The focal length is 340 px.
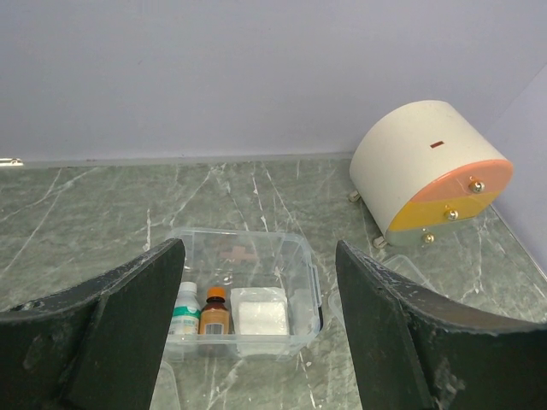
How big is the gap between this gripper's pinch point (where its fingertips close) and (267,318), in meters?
0.423

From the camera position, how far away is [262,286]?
1.945 ft

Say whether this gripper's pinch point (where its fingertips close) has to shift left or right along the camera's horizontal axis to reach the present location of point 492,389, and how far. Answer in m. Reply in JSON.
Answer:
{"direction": "right", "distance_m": 0.032}

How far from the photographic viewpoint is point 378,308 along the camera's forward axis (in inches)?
3.64

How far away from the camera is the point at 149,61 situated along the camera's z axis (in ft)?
1.847

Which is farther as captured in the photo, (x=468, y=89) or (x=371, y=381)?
(x=468, y=89)

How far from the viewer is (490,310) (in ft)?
2.142

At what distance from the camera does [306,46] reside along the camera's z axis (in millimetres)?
601

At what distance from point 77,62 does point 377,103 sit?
59.3 cm

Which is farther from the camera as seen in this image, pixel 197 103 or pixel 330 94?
pixel 330 94

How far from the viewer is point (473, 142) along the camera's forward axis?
54.6 centimetres

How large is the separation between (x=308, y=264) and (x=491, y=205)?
2.048 ft

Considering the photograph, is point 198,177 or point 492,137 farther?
point 492,137

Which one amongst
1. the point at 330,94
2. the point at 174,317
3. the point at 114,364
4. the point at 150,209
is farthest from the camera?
the point at 330,94

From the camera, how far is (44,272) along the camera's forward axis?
534 mm

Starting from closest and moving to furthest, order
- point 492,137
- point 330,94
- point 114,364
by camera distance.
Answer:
point 114,364, point 330,94, point 492,137

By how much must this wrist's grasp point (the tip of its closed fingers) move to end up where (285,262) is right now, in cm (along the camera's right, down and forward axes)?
(2.2, 7.9, 44.3)

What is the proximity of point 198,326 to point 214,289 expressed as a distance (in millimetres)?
63

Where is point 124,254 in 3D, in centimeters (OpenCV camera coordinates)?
(-25.8, 8.2, 57.9)

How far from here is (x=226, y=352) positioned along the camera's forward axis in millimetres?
504

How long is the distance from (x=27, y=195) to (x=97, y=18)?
1.130 feet

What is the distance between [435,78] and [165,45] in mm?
561

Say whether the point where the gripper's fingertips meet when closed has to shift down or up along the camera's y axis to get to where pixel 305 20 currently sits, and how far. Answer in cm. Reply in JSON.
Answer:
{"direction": "up", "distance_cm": 33.6}

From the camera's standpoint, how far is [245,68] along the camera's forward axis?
612 millimetres

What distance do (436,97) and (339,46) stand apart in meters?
0.304

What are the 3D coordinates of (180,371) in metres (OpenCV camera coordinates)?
(-0.134, 0.240, 0.484)

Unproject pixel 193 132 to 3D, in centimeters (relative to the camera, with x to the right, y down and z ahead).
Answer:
(-16.7, -15.7, 70.6)
